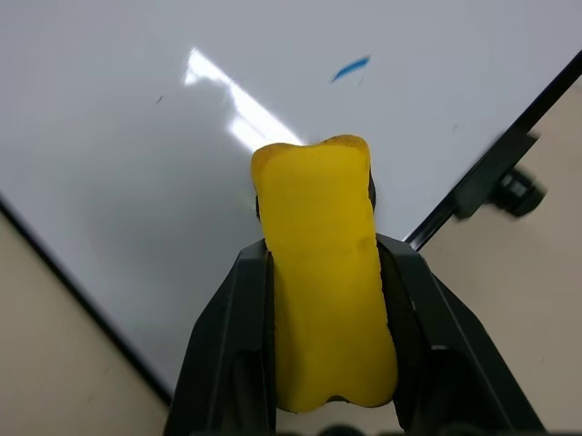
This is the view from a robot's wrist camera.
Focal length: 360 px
gripper opening for the eraser near <327, 273> = 24 millimeters
the eraser near <327, 273> range from camera = 78 millimeters
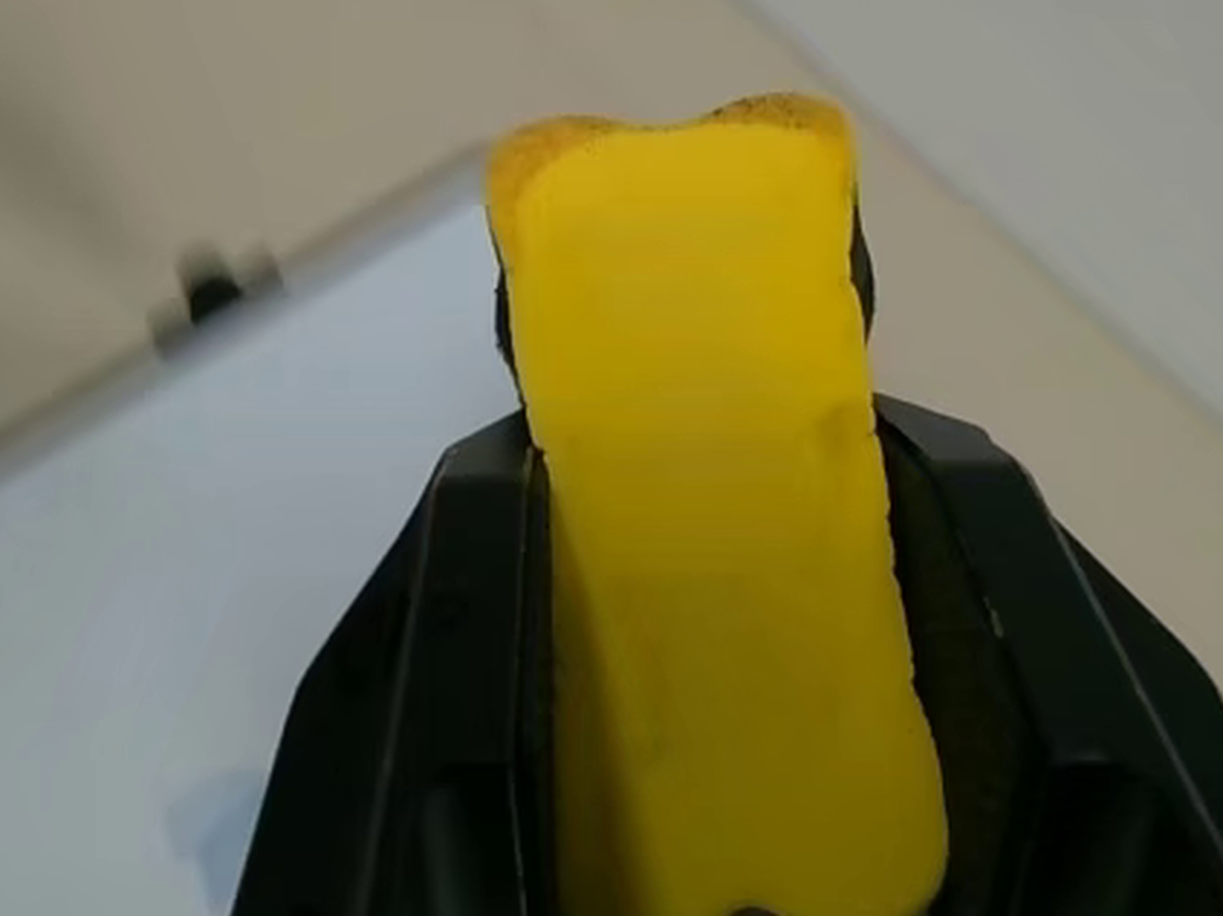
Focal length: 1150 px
the eraser near <721, 521> range from camera = 79 millimeters
